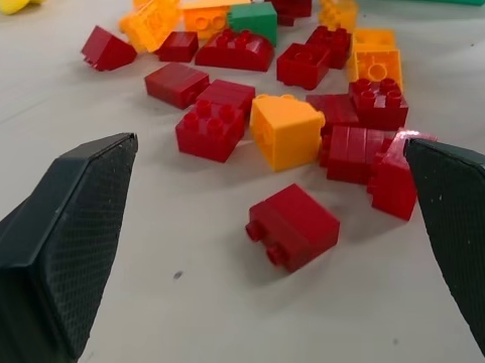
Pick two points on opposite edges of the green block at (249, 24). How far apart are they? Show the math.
Actual span ≈ 4.1 cm
Edge pixels: (228, 24), (277, 24)
Span in the image = 277 - 228 = 49 px
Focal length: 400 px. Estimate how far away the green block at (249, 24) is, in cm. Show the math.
Distance = focal length · actual span / span in the image = 400 · 4.1 / 49 = 33.5 cm
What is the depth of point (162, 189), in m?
0.207
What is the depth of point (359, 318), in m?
0.143
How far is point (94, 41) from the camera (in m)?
0.325
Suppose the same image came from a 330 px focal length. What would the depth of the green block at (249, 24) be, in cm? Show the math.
Distance = focal length · actual span / span in the image = 330 · 4.1 / 49 = 27.6 cm
